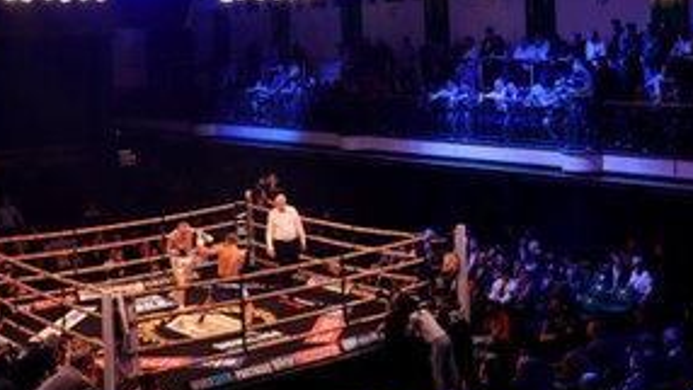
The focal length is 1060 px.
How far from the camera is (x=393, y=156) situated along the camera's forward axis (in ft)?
62.2

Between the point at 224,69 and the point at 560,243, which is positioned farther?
the point at 224,69

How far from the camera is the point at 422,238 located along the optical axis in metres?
13.8

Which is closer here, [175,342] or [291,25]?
[175,342]

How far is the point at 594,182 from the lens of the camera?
1578 centimetres

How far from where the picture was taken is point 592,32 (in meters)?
18.3

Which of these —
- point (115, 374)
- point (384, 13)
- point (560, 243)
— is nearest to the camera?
point (115, 374)

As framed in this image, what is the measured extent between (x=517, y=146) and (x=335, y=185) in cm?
626

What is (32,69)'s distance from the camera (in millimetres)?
24491

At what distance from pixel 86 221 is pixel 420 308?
1145 cm

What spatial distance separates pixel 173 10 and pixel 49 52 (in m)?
3.52

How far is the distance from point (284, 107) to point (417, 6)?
3.78 meters

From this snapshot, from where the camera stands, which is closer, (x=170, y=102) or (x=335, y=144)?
(x=335, y=144)

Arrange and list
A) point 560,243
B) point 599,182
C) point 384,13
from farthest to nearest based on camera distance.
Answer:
point 384,13 > point 560,243 > point 599,182

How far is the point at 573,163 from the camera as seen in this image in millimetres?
15538

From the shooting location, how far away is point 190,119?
24.4 meters

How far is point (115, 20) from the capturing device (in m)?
25.3

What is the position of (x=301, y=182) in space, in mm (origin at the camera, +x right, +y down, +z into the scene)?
(-965, -270, 22718)

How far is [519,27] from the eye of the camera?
2031 centimetres

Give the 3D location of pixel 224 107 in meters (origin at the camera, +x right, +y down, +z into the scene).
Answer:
(-2.71, -1.93, 23.23)

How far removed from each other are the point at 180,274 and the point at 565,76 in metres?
6.95

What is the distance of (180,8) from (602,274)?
1497 centimetres

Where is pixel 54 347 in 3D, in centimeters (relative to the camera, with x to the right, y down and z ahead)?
(-320, 166, 1173)
